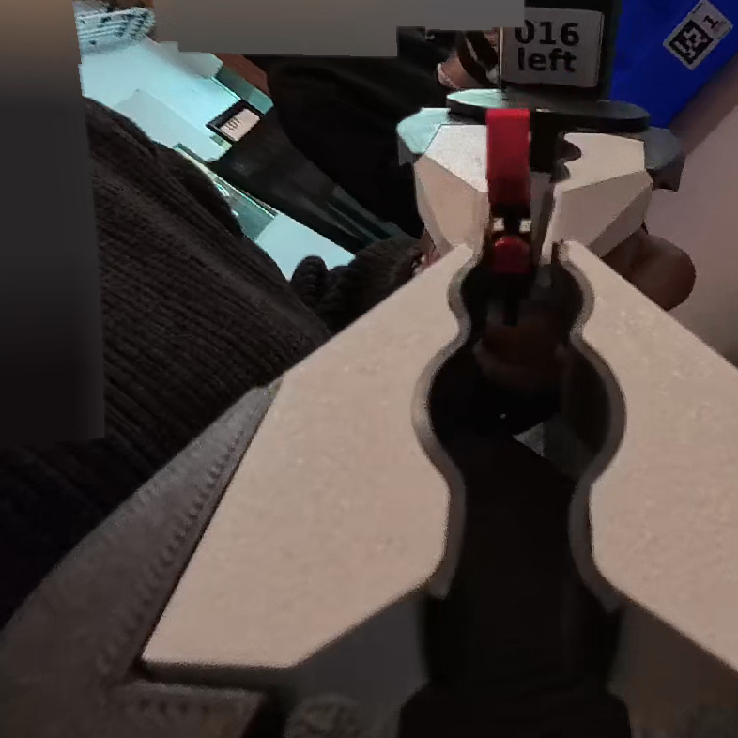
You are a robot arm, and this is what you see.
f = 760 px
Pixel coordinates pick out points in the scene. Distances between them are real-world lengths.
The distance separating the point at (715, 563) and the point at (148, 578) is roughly 5.4 centimetres.
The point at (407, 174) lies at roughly 123.2 centimetres from the camera.
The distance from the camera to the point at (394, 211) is 131.4 centimetres.
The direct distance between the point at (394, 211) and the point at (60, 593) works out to 127.4 centimetres.
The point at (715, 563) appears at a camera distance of 6.9 centimetres.
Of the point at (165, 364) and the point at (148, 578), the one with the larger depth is the point at (165, 364).
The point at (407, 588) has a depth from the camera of 7.3 centimetres.
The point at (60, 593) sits 7.9 centimetres from the camera.
